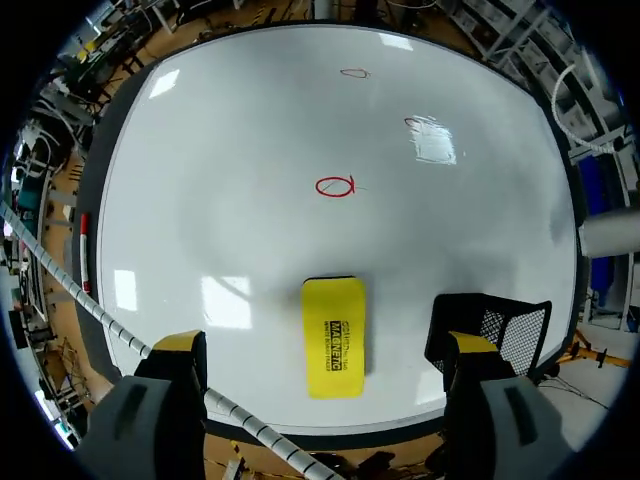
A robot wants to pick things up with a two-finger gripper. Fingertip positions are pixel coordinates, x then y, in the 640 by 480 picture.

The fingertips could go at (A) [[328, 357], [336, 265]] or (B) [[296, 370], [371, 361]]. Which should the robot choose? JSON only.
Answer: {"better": "B", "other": "finger_hits_object"}

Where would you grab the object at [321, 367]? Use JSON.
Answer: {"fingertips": [[293, 338], [372, 334]]}

